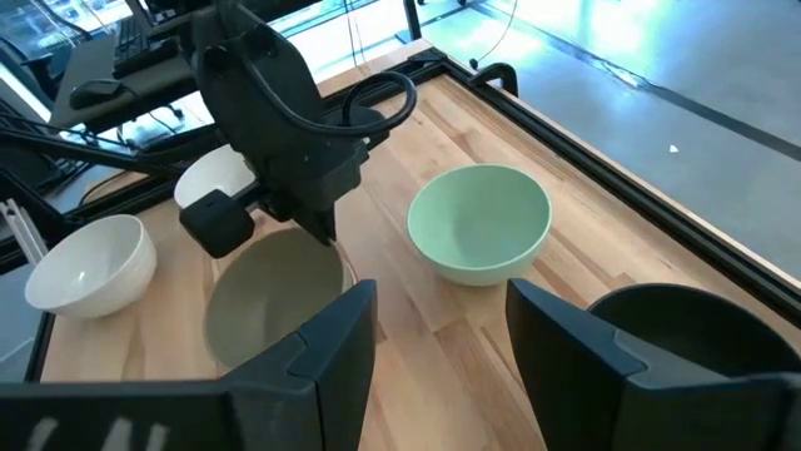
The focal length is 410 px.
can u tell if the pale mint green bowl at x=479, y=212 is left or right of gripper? right
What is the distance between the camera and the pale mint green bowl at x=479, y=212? 49.7cm
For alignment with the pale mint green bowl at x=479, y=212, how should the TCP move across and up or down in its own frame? right by 7.6cm, down by 10.3cm
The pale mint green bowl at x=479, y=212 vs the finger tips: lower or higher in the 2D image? higher
